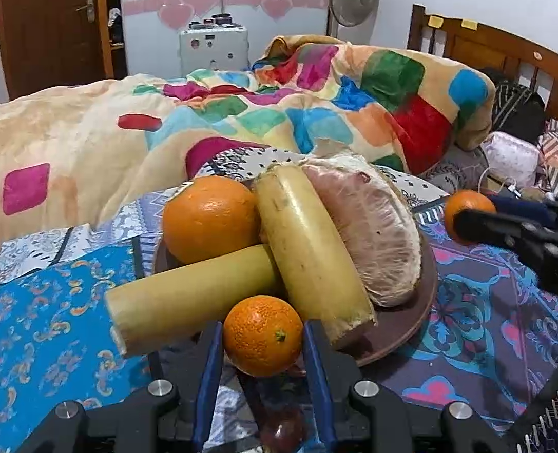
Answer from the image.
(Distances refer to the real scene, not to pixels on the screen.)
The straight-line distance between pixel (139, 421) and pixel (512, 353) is 8.8 inches.
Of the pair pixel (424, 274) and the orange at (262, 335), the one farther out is pixel (424, 274).
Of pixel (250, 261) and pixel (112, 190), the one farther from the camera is pixel (112, 190).
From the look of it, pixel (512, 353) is 6.3 inches from the camera.
